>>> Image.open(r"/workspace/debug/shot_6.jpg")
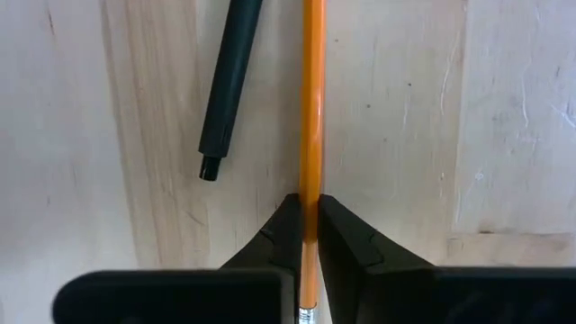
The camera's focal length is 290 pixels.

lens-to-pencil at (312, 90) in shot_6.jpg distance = 91 mm
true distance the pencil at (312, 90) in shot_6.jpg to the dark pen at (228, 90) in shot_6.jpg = 25 mm
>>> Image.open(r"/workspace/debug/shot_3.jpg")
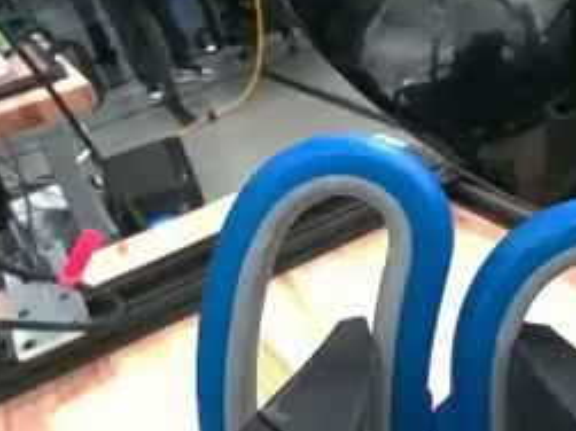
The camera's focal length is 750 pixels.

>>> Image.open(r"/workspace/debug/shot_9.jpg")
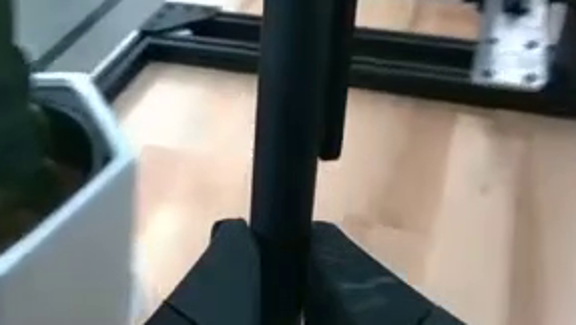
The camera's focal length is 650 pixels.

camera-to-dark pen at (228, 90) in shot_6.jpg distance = 88 mm
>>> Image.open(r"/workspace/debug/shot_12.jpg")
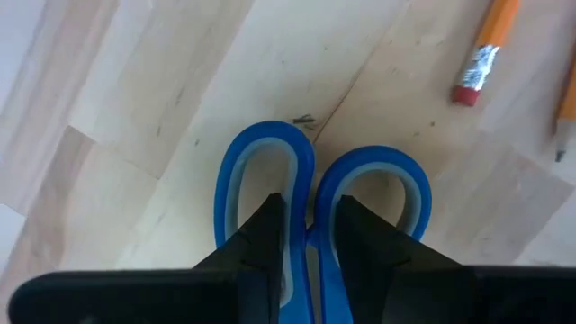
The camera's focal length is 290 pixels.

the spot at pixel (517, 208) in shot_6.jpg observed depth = 96 mm
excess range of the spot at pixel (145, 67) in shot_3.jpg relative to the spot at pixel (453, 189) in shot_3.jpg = 3484 mm
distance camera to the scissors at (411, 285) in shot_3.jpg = 94 mm
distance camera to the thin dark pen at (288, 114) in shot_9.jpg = 95 mm
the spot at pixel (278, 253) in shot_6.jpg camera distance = 64 mm
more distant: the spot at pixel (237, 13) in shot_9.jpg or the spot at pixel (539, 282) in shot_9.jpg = The spot at pixel (237, 13) in shot_9.jpg
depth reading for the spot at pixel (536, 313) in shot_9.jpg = 369 mm
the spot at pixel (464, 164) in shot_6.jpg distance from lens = 94 mm
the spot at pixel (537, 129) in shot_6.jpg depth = 91 mm
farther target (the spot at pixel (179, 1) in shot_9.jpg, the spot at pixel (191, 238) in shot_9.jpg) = The spot at pixel (179, 1) in shot_9.jpg
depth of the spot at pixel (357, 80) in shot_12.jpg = 103 mm
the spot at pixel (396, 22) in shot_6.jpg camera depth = 88 mm
